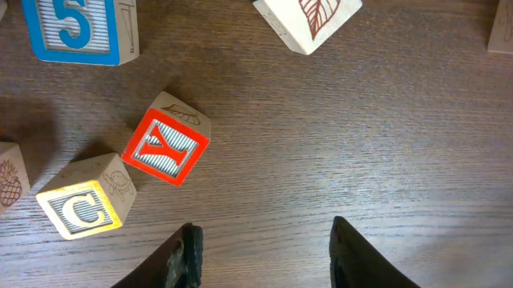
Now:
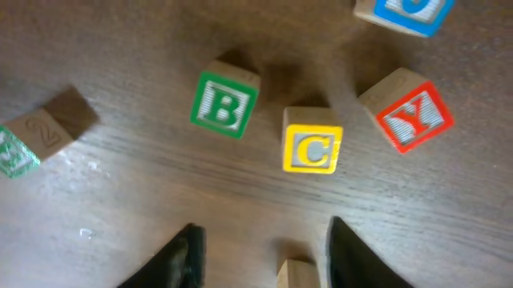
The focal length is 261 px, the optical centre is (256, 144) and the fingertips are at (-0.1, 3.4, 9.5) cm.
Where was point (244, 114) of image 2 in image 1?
out of view
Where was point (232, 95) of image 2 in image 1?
out of view
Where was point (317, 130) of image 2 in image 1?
[70, 190]
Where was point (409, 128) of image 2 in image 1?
[168, 159]
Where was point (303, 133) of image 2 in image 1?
[58, 197]
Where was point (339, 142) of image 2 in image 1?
[103, 194]
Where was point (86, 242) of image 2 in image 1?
out of view
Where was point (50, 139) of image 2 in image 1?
out of view
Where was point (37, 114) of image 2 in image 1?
out of view
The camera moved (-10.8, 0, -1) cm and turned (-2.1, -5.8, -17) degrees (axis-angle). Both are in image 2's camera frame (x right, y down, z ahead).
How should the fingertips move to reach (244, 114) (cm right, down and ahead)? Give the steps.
Same point in image 1: out of view, so can't triangulate
Estimated depth ≈ 13.8 cm
Right of the camera = (x - centre x) × depth / focal length = (244 - 256) × 13.8 / 261 = -0.6 cm
Down from the camera = (y - centre y) × depth / focal length = (114 - 144) × 13.8 / 261 = -1.6 cm
From the fingertips = (right, down, depth) - fingertips = (-0.6, -1.6, 13.8) - (-0.1, 3.4, 9.5) = (-0.5, -5.0, 4.3) cm
Would the fingertips close on that exact spot? no
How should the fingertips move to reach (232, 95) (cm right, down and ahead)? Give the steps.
Same point in image 1: out of view, so can't triangulate
Estimated depth ≈ 13.3 cm
Right of the camera = (x - centre x) × depth / focal length = (232 - 256) × 13.3 / 261 = -1.2 cm
Down from the camera = (y - centre y) × depth / focal length = (95 - 144) × 13.3 / 261 = -2.5 cm
From the fingertips = (right, down, depth) - fingertips = (-1.2, -2.5, 13.3) - (-0.1, 3.4, 9.5) = (-1.1, -5.9, 3.8) cm
Would the fingertips close on that exact spot? no
